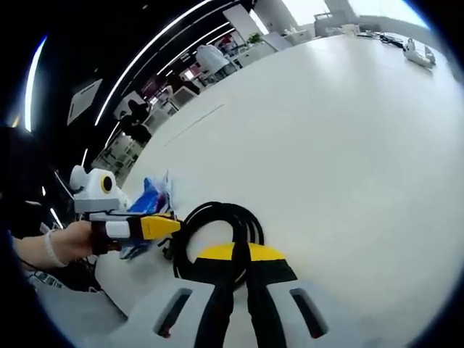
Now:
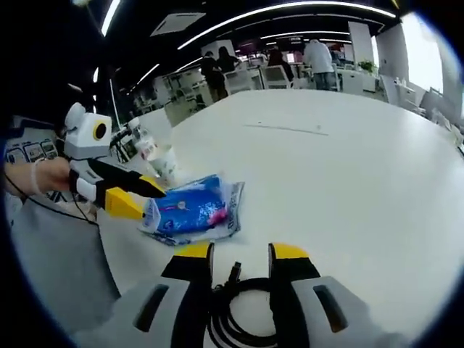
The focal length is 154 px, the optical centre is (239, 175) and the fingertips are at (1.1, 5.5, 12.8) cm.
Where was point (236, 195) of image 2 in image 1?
[167, 187]
